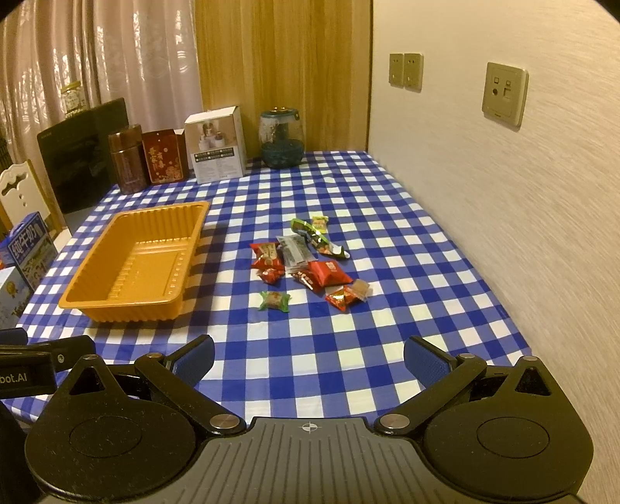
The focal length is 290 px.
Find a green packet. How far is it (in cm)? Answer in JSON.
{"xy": [272, 300], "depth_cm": 39.0}
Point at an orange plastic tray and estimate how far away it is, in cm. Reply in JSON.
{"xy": [134, 271], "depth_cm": 46.3}
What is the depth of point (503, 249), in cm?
36.9
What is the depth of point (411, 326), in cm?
36.1
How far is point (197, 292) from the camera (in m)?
0.42
